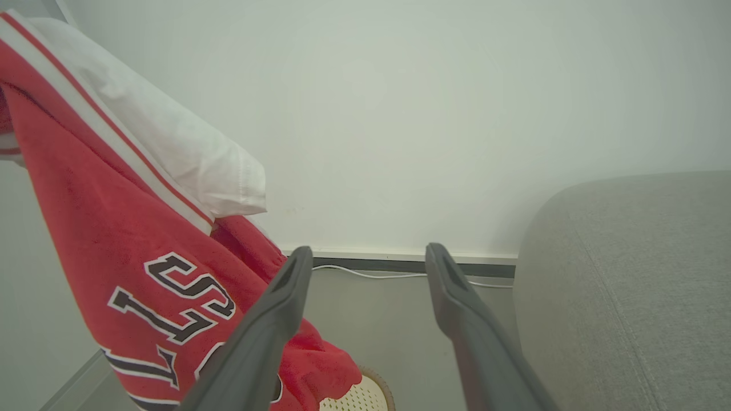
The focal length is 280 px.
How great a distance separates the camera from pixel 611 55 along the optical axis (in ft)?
1.355

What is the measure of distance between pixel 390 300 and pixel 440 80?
1.702 ft

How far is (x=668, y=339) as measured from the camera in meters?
0.201

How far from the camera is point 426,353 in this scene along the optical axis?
23.56 inches

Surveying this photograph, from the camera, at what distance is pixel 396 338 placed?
25.31 inches

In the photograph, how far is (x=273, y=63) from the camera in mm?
564

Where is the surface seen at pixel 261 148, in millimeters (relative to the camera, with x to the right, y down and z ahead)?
(-255, -195, 698)

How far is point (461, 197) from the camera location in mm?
633

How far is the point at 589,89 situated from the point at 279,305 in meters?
0.591

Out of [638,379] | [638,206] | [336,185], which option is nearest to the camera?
[638,379]

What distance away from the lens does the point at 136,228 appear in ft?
0.506

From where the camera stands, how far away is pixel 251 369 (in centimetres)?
6.4

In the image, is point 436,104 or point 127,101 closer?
point 127,101

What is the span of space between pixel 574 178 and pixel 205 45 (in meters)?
0.796

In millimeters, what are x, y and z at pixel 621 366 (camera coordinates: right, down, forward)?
(204, 112, 214)

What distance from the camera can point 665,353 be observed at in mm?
196

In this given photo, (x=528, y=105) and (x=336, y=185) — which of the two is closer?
(x=528, y=105)

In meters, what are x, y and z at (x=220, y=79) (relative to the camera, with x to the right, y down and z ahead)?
(-0.319, -0.326, 0.616)

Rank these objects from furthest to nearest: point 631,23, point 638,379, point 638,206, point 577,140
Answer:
point 577,140 > point 631,23 > point 638,206 > point 638,379

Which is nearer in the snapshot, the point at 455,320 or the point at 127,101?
the point at 455,320

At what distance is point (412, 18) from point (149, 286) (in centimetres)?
52.2

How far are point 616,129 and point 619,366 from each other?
44.4 cm

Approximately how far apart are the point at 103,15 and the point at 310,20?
1.646ft
